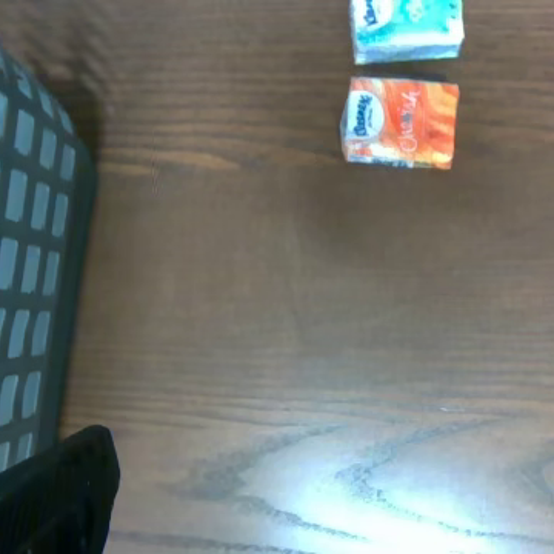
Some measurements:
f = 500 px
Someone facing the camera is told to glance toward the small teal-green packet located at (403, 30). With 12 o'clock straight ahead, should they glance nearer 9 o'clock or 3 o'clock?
9 o'clock.
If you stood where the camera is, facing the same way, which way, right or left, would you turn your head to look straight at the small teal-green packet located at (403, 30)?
Right.
